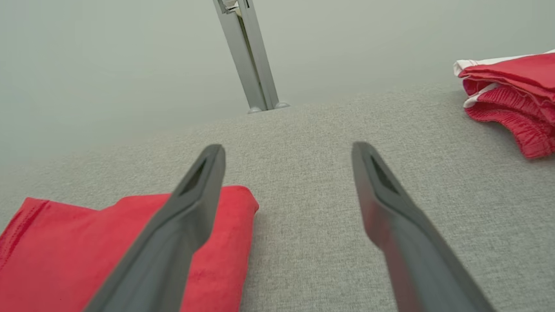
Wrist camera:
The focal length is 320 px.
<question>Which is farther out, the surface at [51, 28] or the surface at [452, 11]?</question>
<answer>The surface at [51, 28].</answer>
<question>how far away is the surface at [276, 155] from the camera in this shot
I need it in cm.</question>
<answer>~34 cm.</answer>
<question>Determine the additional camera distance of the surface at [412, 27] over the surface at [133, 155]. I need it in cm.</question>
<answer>~20 cm.</answer>
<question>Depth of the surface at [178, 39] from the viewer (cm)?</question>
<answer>~69 cm.</answer>
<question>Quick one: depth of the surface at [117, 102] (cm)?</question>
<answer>~80 cm.</answer>
